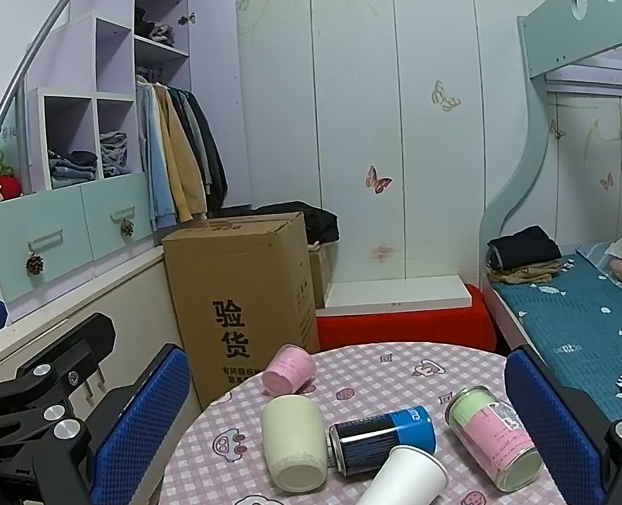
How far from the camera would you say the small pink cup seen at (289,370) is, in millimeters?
~560mm
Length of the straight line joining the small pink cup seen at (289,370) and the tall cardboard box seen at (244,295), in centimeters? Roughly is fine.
~70cm
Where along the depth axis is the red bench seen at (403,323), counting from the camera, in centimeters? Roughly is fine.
~152cm
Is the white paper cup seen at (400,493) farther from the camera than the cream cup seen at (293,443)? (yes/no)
No
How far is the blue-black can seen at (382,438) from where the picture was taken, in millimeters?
~382mm
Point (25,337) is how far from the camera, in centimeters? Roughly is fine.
~68cm
